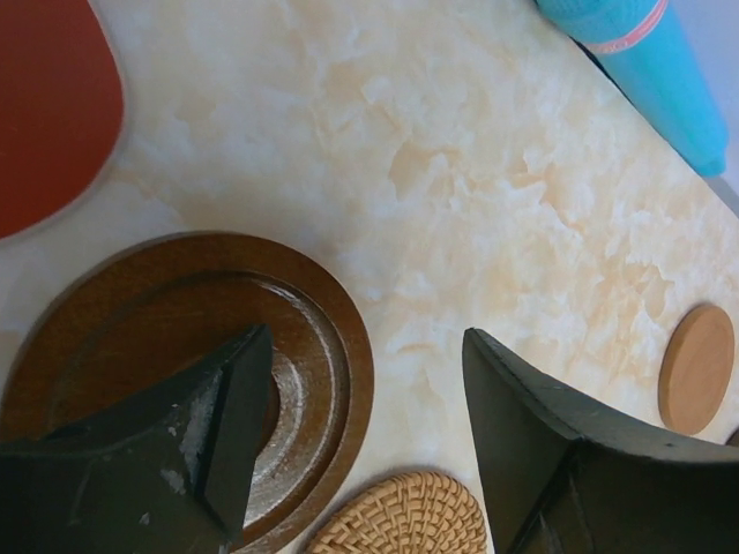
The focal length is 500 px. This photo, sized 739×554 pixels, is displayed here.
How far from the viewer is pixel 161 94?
0.445ft

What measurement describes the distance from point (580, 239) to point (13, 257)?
0.233m

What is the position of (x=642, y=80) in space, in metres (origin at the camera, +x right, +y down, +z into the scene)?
(0.128, -0.092, 0.234)

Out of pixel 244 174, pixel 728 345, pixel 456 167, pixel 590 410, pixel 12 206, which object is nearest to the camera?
pixel 590 410

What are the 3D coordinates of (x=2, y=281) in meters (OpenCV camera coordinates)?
(-0.091, 0.001, 0.122)

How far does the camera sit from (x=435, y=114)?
0.189 m

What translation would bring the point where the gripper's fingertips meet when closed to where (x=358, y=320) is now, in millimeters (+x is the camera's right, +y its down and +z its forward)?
(-2, -5, 21)

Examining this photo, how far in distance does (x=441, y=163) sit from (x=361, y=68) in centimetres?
4.8

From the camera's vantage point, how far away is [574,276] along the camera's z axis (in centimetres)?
25.2

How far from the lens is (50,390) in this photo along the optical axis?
0.400 ft

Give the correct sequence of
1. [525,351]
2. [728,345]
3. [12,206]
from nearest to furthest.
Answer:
[12,206] < [525,351] < [728,345]

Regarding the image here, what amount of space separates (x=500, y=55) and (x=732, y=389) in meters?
0.343

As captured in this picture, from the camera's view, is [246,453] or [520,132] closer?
[246,453]

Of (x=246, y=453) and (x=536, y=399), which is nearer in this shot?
(x=536, y=399)

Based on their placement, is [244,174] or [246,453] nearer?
[246,453]

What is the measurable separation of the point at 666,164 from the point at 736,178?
3.76 inches

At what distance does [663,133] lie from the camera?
0.275 meters

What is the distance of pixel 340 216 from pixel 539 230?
10.7cm

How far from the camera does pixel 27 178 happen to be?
12.0 centimetres

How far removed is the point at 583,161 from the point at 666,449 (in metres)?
0.205

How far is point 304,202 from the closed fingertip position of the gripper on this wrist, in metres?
0.050

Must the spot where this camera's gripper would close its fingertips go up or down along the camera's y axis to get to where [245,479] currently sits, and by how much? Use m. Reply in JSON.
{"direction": "down", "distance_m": 0.030}

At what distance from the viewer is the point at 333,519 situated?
187 millimetres

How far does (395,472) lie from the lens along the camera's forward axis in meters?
0.204

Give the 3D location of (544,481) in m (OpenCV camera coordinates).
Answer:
(0.029, 0.034, 0.082)

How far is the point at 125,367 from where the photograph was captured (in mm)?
132

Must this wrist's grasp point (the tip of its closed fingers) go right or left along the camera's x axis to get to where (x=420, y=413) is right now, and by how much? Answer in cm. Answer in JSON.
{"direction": "right", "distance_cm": 2.3}
